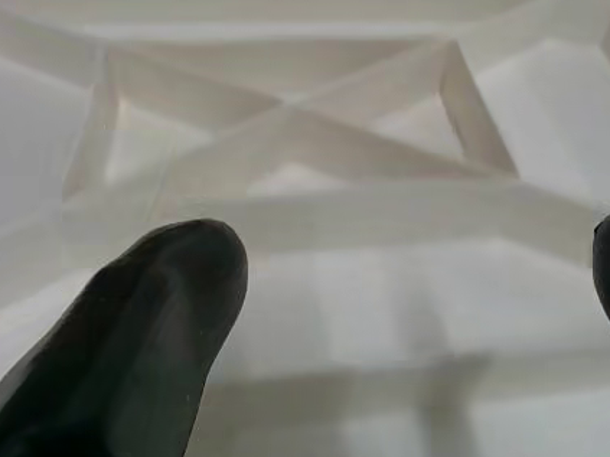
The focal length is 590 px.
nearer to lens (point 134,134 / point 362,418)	Point 362,418.
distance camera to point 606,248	9.4 centimeters.
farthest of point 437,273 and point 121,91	Point 121,91.
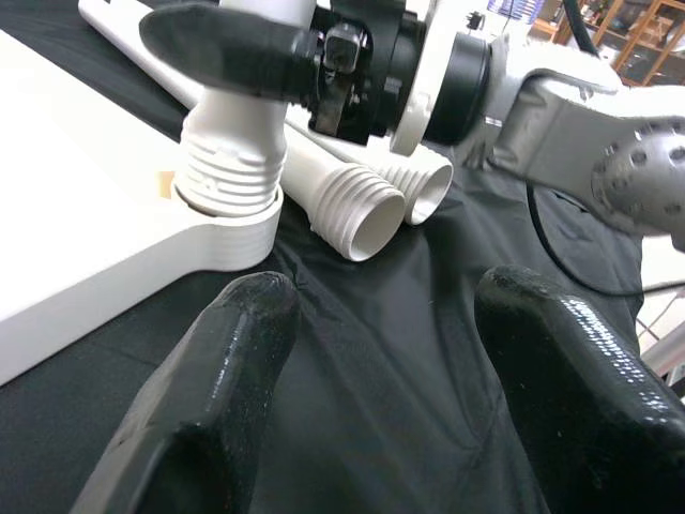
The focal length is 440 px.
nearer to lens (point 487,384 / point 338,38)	Point 338,38.
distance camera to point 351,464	18.4 centimeters.
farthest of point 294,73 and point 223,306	Point 294,73.
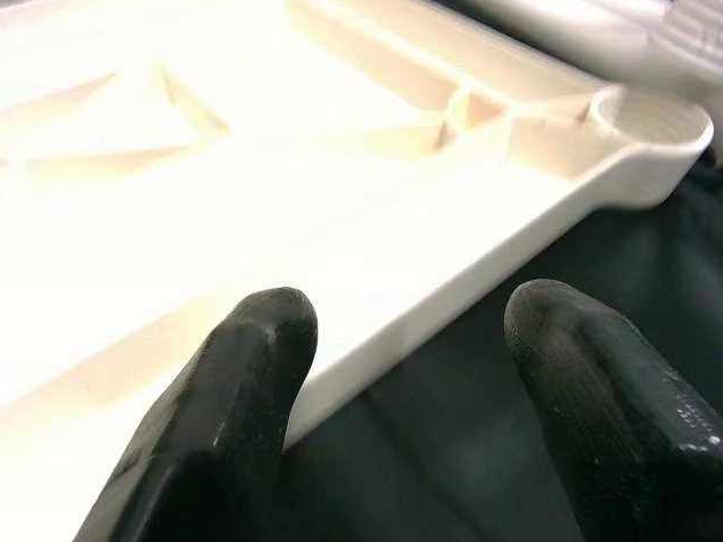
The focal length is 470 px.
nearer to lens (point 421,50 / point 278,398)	Point 278,398.
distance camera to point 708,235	20.2 centimeters.
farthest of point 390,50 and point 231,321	Point 390,50.
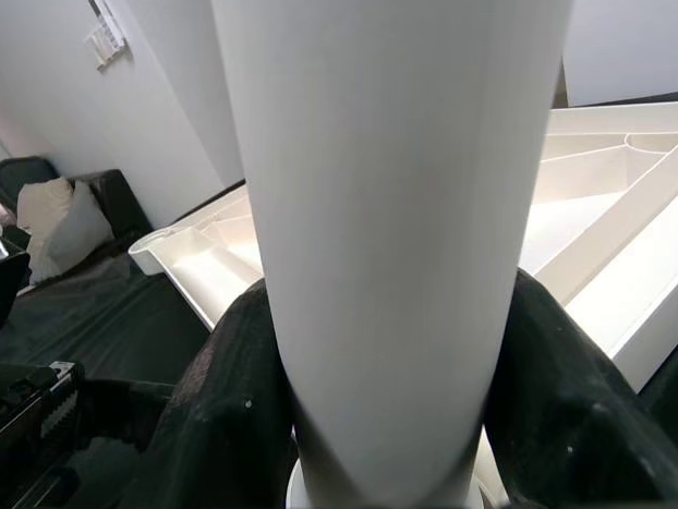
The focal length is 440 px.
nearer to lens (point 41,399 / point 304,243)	Point 304,243.
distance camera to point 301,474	8.0 centimeters.
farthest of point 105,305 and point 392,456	Point 105,305.
